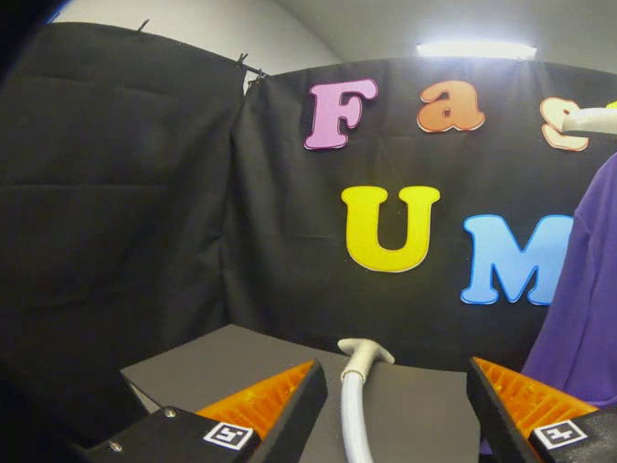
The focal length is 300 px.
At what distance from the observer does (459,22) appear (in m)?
1.775

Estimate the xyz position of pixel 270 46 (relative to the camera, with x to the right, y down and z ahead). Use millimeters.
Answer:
(-361, -1367, 1613)

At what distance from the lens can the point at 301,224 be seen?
40.26 inches

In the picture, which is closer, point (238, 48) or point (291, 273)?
point (291, 273)

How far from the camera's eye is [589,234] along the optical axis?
0.242 meters

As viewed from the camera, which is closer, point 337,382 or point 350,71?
point 337,382

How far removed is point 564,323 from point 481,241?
1.856 feet

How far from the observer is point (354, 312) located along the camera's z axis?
96.5 cm

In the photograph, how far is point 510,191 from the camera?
0.748 m

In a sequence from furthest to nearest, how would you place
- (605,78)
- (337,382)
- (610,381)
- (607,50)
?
1. (607,50)
2. (605,78)
3. (337,382)
4. (610,381)

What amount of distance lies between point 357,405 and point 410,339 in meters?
0.693

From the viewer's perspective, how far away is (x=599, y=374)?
0.644ft

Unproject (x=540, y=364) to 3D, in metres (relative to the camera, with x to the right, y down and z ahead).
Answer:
(0.302, 0.217, 0.280)

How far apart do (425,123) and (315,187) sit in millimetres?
455

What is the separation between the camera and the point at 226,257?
3.603 feet

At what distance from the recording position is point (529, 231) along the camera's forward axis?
0.710 meters

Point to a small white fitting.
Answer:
[366, 349]

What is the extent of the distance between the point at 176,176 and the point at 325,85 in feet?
2.180
